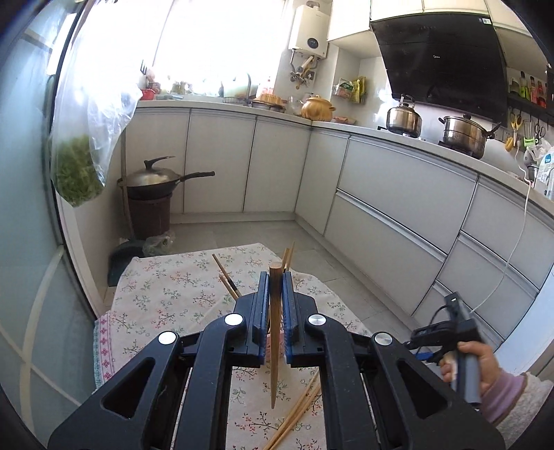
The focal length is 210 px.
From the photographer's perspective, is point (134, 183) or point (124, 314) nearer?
point (124, 314)

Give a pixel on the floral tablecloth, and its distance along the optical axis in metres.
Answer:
(166, 298), 0.453 metres

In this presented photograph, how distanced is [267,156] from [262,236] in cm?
52.2

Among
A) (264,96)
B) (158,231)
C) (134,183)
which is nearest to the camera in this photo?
(134,183)

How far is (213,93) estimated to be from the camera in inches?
58.39

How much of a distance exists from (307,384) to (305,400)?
37 millimetres

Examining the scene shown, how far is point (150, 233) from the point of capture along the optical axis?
97.6 centimetres

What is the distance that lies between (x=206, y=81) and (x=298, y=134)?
3.078ft

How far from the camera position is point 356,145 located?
1022mm

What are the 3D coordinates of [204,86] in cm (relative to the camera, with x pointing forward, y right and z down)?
(142.3, -60.2, -116.3)

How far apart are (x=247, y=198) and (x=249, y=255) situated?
2.638ft

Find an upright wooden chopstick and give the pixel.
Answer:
[275, 332]

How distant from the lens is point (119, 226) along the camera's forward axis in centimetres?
96.3

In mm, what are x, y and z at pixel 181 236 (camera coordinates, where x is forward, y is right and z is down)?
(1195, -577, 63)

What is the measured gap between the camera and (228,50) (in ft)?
4.474

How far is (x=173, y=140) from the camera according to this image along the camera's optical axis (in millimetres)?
1041

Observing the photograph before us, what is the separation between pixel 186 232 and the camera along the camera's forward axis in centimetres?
124.7

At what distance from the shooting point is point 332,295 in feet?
1.918

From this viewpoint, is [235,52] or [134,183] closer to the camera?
[134,183]
